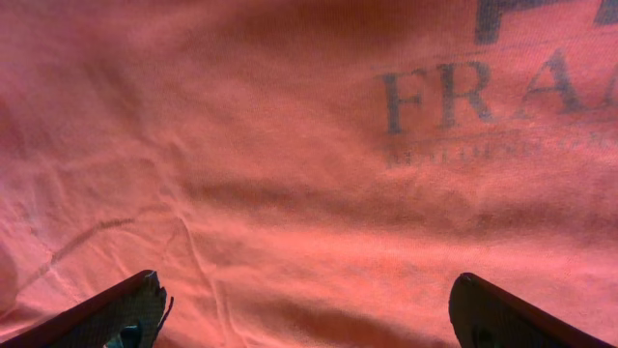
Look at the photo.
Operator: Looking at the wrist feed, should the fingers be moved up or down to point at the dark lettering seen at x=556, y=64?
Robot: up
Operator: The red fabric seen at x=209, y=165 within 4.5 centimetres of the fingers' ends?
Robot: nope
Operator: How far is the dark lettering seen at x=556, y=64 displaced sideways from the gripper fingers in cm? Just the number. Count left as positive.
Robot: -8.1
Operator: how far do the fingers have to go forward to get to the dark lettering seen at x=556, y=64
Answer in cm. Just the number.
Robot: 3.5
